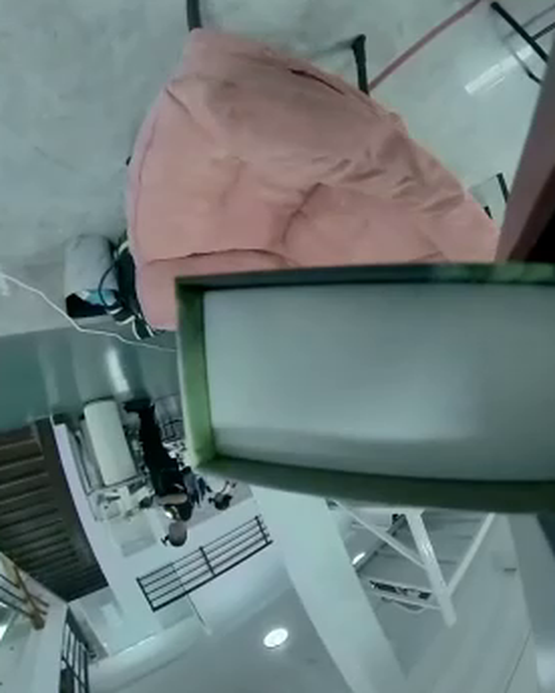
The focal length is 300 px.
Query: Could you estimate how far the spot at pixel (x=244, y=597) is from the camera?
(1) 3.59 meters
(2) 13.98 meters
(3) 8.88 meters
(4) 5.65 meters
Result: (4)
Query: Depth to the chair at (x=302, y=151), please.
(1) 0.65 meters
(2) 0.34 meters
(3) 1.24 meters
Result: (2)
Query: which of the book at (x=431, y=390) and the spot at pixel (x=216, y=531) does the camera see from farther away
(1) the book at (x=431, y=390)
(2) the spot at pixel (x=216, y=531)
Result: (2)
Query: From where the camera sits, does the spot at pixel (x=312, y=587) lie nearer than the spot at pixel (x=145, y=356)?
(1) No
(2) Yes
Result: (2)
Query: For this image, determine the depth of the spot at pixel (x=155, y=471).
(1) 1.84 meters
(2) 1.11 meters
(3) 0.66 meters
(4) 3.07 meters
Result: (4)
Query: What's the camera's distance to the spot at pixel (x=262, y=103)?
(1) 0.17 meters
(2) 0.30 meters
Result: (2)
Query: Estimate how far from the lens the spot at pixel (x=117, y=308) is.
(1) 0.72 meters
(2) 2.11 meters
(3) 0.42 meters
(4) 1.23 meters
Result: (4)
